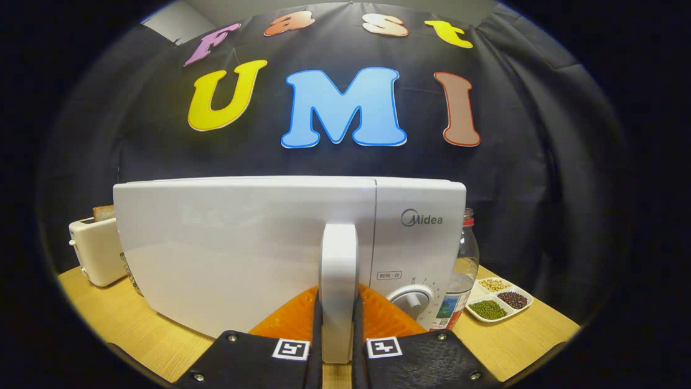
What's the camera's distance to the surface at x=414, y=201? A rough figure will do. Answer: About 13 centimetres from the camera.
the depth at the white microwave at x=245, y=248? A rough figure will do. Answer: 13 centimetres from the camera.
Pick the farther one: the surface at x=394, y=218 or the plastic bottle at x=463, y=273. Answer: The plastic bottle at x=463, y=273.
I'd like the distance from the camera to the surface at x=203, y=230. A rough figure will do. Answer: Its depth is about 13 centimetres.
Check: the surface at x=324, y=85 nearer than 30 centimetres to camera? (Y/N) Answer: N.
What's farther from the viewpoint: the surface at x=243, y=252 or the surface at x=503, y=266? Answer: Looks like the surface at x=503, y=266.
